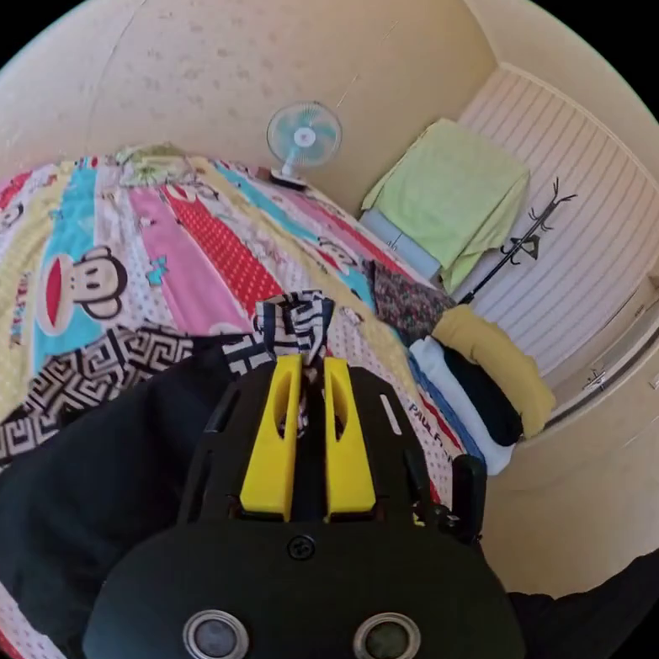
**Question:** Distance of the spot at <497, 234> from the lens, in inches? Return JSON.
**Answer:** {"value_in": 65.2}

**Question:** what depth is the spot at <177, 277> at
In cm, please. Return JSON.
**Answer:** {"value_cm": 38.4}

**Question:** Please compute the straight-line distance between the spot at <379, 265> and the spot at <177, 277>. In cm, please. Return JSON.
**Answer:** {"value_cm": 64.8}

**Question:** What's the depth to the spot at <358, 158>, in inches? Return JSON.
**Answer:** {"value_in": 66.5}

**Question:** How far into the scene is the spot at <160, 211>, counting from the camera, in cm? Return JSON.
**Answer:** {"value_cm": 52.0}

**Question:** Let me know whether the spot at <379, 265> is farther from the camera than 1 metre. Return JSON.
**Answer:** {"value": false}

